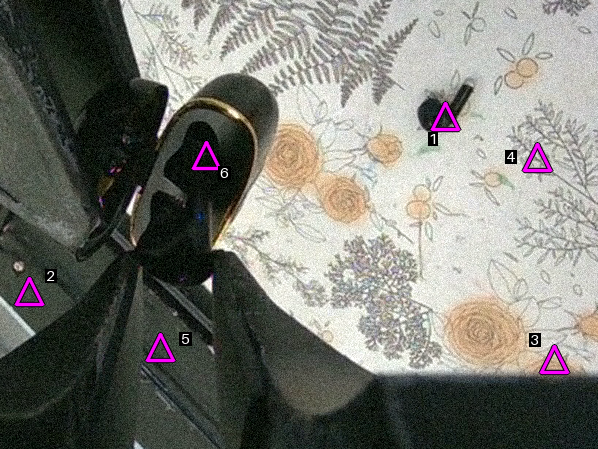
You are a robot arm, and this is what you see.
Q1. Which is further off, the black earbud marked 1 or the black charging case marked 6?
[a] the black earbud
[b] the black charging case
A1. [a] the black earbud

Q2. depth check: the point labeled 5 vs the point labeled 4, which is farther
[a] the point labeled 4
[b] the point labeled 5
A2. [b] the point labeled 5

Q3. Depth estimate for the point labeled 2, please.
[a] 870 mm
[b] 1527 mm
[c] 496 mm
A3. [c] 496 mm

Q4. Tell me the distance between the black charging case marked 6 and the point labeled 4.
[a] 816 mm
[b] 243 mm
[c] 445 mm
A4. [b] 243 mm

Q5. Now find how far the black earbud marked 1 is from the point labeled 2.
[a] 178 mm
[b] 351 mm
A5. [b] 351 mm

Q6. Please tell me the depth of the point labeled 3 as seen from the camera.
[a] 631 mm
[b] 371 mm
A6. [b] 371 mm

